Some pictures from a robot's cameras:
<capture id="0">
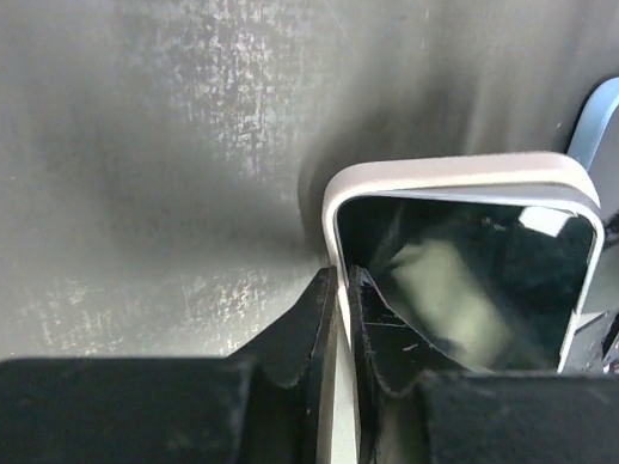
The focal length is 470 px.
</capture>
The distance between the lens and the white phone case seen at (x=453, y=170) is 4.6 inches.
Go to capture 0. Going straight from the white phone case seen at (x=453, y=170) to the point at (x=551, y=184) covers 1.0 inches.
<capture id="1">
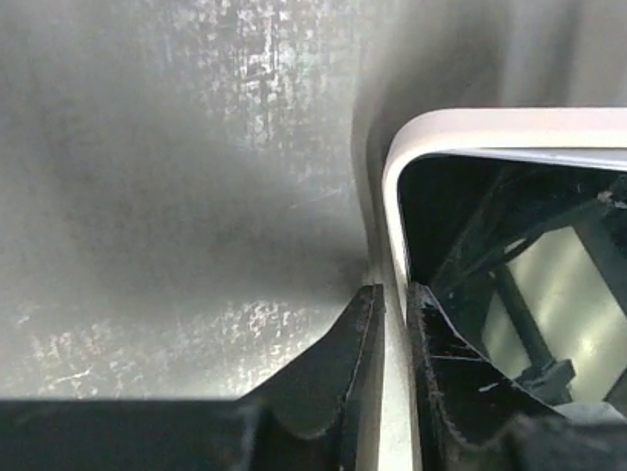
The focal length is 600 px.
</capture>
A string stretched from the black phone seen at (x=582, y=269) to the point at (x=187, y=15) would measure 3.6 inches.
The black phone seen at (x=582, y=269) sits 4.8 inches from the camera.
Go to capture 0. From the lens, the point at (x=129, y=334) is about 5.0 inches away.
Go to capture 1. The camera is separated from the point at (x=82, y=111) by 3.7 inches.
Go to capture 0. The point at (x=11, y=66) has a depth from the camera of 3.3 inches.
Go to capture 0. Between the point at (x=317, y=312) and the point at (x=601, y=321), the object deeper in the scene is the point at (x=601, y=321).
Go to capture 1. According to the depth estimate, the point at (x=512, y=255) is 4.9 inches from the camera.
